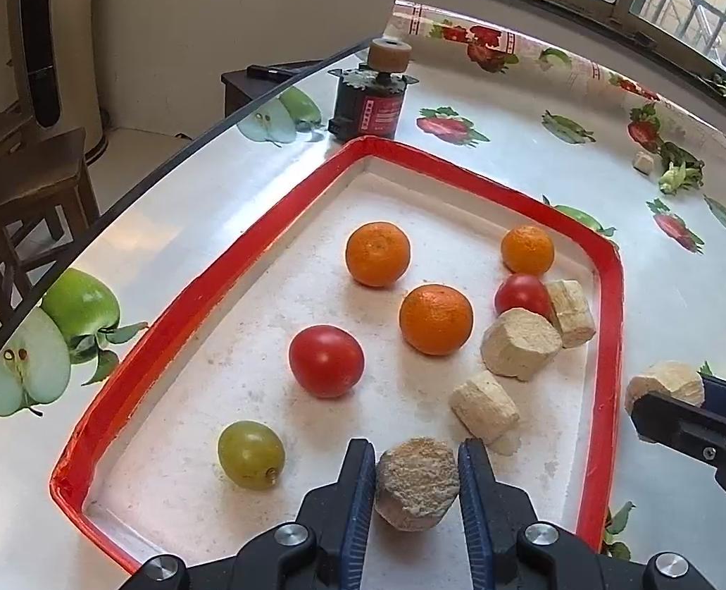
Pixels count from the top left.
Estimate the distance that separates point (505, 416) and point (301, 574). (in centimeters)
My estimate is 13.2 centimeters.

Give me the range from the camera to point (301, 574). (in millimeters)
67 millimeters or so.

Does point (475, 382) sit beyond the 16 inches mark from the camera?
no

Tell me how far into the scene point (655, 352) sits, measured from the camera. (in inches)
9.9 inches, roughly.

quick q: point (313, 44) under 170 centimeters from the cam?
yes

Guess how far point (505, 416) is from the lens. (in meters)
Point (505, 416) sits about 0.176 meters away.

